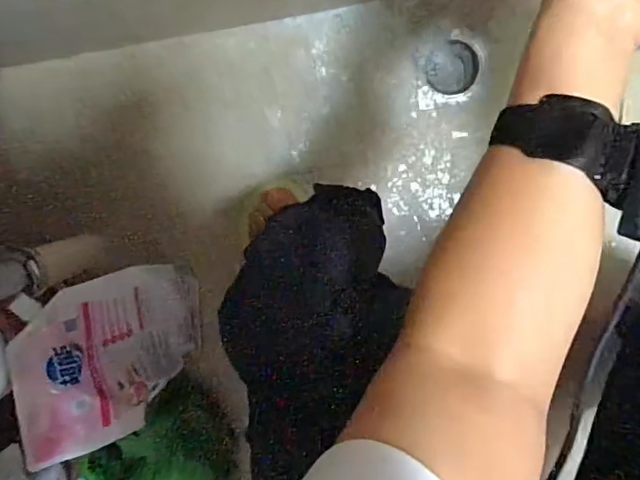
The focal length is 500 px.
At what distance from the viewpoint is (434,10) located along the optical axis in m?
0.636

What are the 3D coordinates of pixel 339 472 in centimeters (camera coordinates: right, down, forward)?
(0.8, 9.6, 20.7)

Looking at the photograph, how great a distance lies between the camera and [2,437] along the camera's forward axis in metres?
0.321

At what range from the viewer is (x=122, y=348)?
61.6 cm

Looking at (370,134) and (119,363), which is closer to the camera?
(119,363)

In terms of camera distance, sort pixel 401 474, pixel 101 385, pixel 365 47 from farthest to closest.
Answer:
pixel 365 47, pixel 101 385, pixel 401 474

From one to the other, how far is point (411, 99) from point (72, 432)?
586 millimetres

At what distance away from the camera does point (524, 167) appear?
0.264m

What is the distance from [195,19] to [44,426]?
0.523 meters

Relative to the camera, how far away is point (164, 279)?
0.691 metres

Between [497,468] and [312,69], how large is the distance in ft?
1.818

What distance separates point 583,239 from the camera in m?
0.265

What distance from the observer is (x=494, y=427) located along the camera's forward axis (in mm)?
244

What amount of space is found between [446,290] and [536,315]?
49mm

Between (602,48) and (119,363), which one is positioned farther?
(119,363)

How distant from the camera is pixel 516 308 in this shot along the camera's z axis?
10.07 inches

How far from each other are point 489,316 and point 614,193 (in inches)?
3.82

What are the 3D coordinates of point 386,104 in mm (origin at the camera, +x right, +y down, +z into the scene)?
(90, -185, 673)

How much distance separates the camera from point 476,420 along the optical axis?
0.243m

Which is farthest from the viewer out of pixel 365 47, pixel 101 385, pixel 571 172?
pixel 365 47

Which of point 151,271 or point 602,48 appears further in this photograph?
point 151,271

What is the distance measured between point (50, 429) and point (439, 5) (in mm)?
688

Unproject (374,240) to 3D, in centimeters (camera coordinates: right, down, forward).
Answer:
(5.4, 0.0, 48.8)
